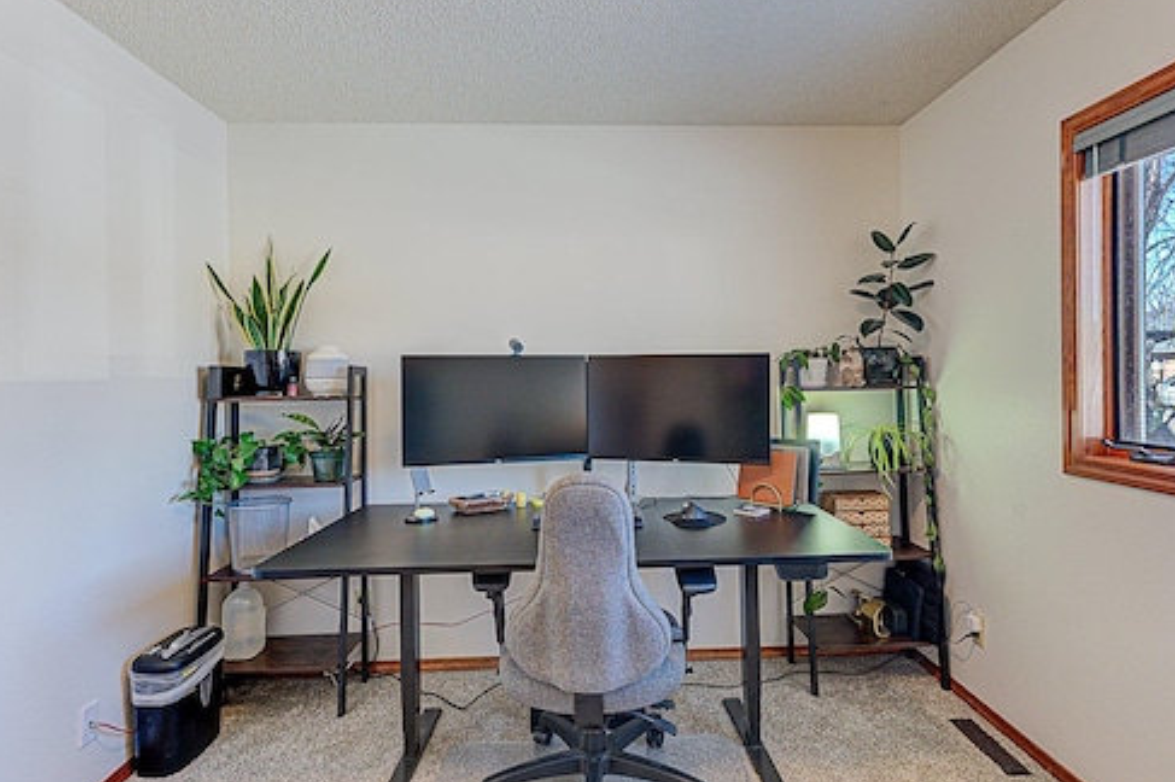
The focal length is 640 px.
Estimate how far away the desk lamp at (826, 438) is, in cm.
286.1
